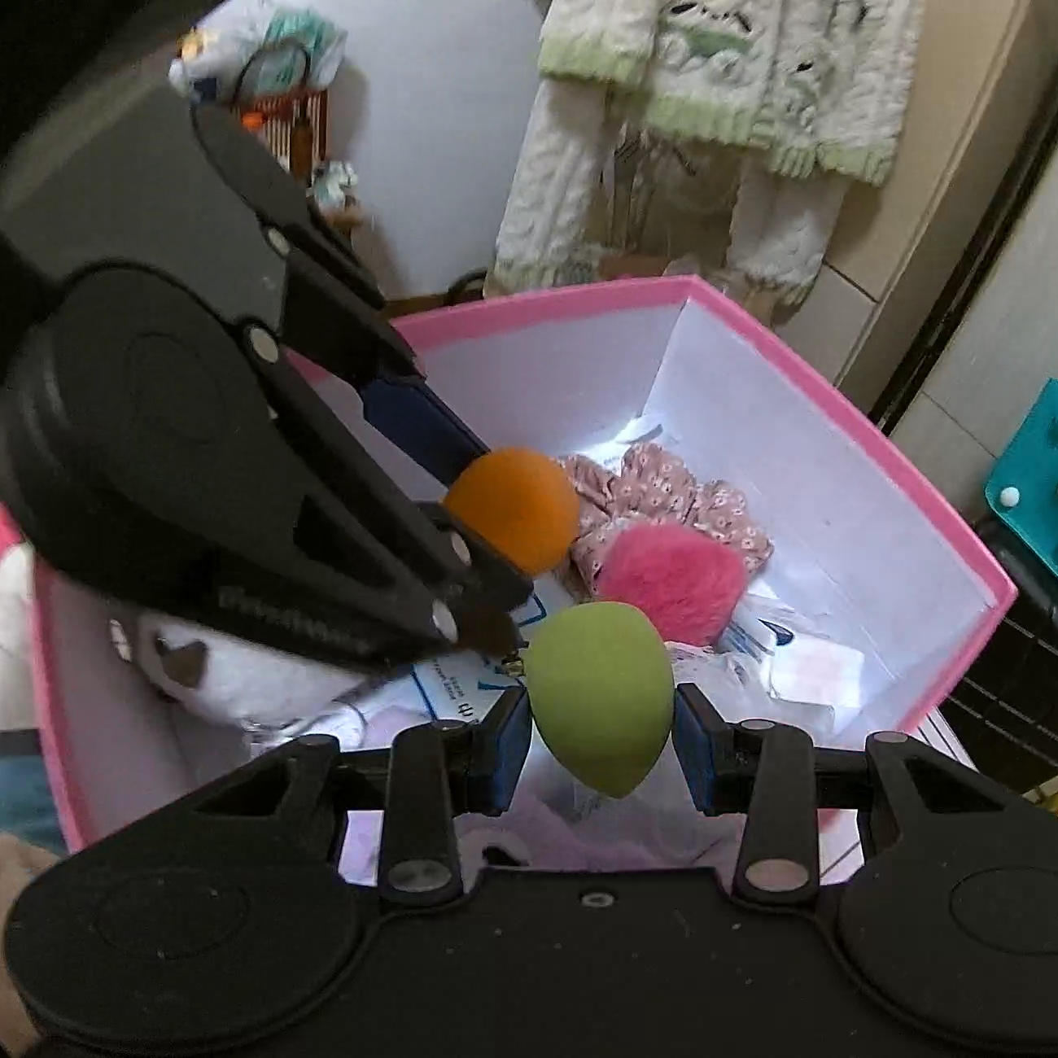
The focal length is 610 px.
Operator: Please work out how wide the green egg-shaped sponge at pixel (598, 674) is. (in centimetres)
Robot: 3.5 centimetres
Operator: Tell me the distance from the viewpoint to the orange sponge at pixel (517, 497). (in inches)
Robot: 6.6 inches
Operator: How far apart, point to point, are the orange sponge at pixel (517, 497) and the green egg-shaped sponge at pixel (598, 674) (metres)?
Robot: 0.055 metres
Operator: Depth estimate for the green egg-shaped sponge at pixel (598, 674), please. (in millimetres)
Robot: 144 millimetres
